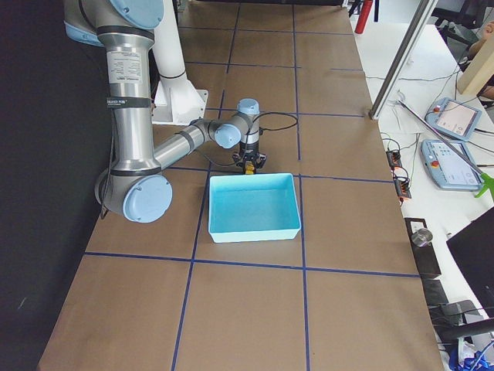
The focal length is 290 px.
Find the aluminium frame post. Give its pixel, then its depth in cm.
(424, 11), 101.6 cm
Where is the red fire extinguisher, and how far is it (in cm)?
(360, 27), 209.5 cm
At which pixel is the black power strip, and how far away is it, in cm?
(401, 185), 128.5 cm
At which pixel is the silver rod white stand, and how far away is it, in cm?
(486, 182), 125.0 cm
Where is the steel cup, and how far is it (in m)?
(421, 237), 1.086 m
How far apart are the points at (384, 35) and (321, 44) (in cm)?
62.3
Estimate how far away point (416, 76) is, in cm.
182.2
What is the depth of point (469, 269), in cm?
91.9
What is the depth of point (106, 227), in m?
1.10
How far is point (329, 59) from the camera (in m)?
1.75
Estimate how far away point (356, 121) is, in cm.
143.5
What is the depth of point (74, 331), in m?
0.89
